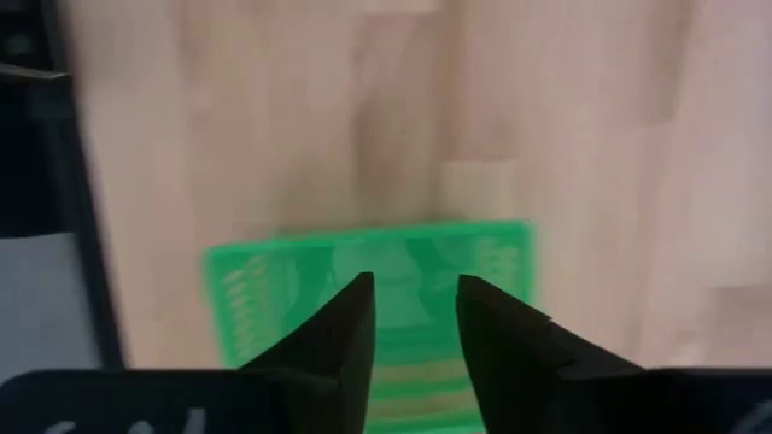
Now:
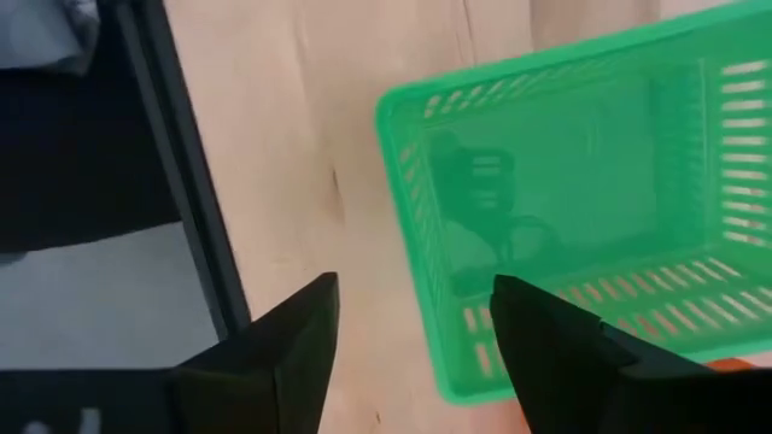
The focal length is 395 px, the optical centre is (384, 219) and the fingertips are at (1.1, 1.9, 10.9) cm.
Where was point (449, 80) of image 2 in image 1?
[276, 243]
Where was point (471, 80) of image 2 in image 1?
[286, 246]
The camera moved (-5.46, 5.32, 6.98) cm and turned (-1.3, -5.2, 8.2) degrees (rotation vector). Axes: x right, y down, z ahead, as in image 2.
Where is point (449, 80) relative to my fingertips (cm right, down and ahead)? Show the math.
Same point in image 1: (276, 243)
Lens distortion: small
With the camera's turn undone = (276, 243) rotated by (1.3, 5.2, -8.2) degrees = (317, 246)
Disparity in y = 246 - 80 = 166 px
Pixels from centre = 246 - 219 = 27 px
Depth = (focal length * move down - pixels from centre * move ahead) / disparity = (395 * 5.32 - 27 * 6.98) / 166 = (2101.4 - 188.46) / 166 = 1912.94 / 166 = 11.5 cm
Right of the camera = (x - centre x) * depth / focal length = (449 - 384) * 11.5 / 395 = 1.9 cm
Down from the camera = (y - centre y) * depth / focal length = (80 - 219) * 11.5 / 395 = -4.0 cm
Offset = (right, down, depth) - fingertips = (1.9, -4.0, 11.5) - (1.1, 1.9, 10.9) = (0.8, -5.9, 0.6) cm
Between the fingers? no
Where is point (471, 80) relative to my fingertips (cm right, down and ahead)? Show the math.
Same point in image 1: (286, 246)
Lens distortion: small
With the camera's turn undone = (286, 246) rotated by (1.3, 5.2, -8.2) degrees = (327, 248)
Disparity in y = 248 - 80 = 168 px
Pixels from centre = 248 - 219 = 29 px
Depth = (focal length * move down - pixels from centre * move ahead) / disparity = (395 * 5.32 - 29 * 6.98) / 168 = (2101.4 - 202.42) / 168 = 1898.98 / 168 = 11.3 cm
Right of the camera = (x - centre x) * depth / focal length = (471 - 384) * 11.3 / 395 = 2.5 cm
Down from the camera = (y - centre y) * depth / focal length = (80 - 219) * 11.3 / 395 = -4.0 cm
Offset = (right, down, depth) - fingertips = (2.5, -4.0, 11.3) - (1.1, 1.9, 10.9) = (1.4, -5.9, 0.4) cm
Between the fingers? no
